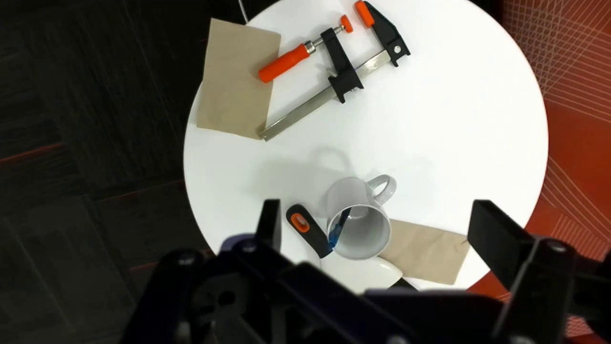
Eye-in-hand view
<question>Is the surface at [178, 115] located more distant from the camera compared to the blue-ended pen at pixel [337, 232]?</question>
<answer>yes</answer>
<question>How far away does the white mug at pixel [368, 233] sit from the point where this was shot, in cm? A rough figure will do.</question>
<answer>The camera is 55 cm from the white mug at pixel [368, 233].</answer>
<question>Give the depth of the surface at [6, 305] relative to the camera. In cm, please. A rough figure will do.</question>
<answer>It's roughly 162 cm from the lens.</answer>
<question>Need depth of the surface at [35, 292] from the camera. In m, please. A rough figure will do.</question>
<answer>Looks like 1.58 m.</answer>
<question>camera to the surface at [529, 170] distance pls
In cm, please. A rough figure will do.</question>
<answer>It's 59 cm away.</answer>
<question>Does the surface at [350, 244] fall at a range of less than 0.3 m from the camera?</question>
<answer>no</answer>
